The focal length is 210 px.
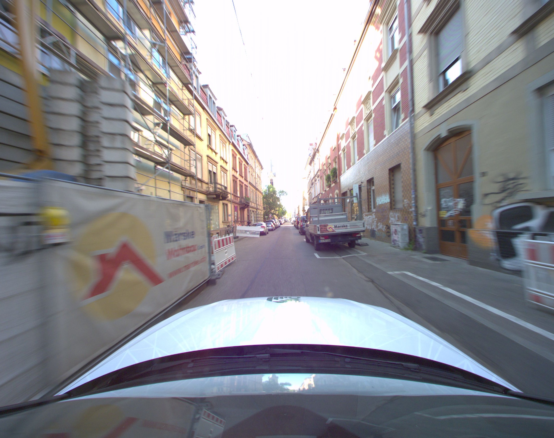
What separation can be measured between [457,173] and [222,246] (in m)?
8.82

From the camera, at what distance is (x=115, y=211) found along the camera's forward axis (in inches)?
98.1

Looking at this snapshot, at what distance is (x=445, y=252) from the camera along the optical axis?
23.4 feet

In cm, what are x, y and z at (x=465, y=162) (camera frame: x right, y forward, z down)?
(550, 617, -164)

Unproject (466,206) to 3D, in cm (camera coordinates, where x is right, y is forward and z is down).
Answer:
(553, 617, -33)

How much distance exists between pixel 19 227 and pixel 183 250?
7.88ft

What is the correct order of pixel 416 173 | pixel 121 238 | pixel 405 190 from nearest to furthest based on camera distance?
pixel 121 238 → pixel 416 173 → pixel 405 190

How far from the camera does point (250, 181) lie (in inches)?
1526

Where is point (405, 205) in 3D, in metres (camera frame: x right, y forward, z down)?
(5.35, 8.90, -0.53)

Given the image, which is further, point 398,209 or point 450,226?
point 398,209

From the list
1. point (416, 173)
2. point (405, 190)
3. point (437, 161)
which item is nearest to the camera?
point (437, 161)

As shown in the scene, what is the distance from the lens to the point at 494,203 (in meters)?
5.02

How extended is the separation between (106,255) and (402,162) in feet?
33.3

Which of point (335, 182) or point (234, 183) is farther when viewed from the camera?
point (234, 183)

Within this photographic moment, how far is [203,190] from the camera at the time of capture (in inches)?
666

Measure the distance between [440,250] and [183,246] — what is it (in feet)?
27.0

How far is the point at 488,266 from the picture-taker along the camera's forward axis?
5075 mm

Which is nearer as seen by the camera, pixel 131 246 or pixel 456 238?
pixel 131 246

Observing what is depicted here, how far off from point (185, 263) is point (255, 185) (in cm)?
4100

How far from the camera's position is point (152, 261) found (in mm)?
3096

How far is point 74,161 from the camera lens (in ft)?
12.9

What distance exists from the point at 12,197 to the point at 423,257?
8549 millimetres

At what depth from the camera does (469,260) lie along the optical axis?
5.66 metres
